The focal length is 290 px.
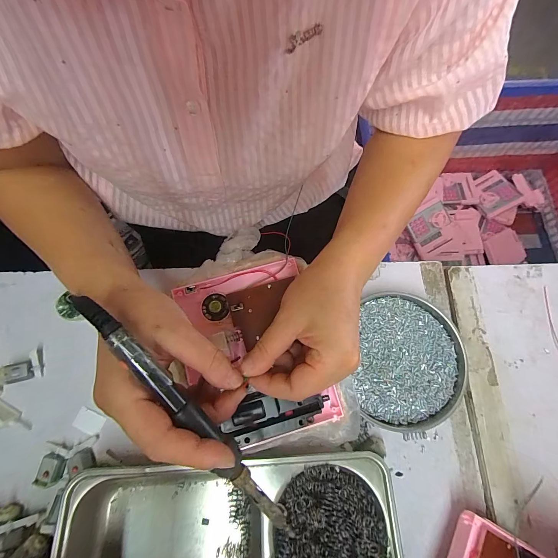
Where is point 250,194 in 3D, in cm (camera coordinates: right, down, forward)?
(-2.9, -8.7, 30.3)

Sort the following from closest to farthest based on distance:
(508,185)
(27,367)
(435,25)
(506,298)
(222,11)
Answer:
(222,11) < (435,25) < (27,367) < (506,298) < (508,185)

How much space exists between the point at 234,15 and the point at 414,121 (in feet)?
0.602

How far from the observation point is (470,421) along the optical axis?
306mm

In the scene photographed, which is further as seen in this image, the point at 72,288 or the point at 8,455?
the point at 8,455

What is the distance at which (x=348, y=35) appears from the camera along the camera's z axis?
0.196m

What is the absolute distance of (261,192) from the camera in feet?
0.999

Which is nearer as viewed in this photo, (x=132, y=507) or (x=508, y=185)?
(x=132, y=507)

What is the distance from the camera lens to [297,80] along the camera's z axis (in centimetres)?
21.8

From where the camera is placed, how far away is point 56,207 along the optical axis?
26.3 cm

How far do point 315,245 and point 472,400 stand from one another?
26.4 cm

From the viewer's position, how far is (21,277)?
13.41 inches

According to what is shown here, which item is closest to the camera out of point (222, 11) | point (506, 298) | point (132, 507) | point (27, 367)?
point (222, 11)

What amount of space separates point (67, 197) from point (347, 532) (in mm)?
390

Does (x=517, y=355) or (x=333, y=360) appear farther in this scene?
(x=517, y=355)

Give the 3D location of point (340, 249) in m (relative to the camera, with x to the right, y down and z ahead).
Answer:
(0.050, -0.024, 0.235)

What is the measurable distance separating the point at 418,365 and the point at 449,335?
1.87 inches

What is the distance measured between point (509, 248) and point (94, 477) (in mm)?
1242

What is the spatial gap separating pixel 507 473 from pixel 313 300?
0.276 metres

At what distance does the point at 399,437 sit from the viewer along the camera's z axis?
0.302 metres

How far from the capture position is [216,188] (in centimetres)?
28.0

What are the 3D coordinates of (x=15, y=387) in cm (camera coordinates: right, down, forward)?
(-27.5, 11.4, 30.5)

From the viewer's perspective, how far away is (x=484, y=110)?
26.0cm
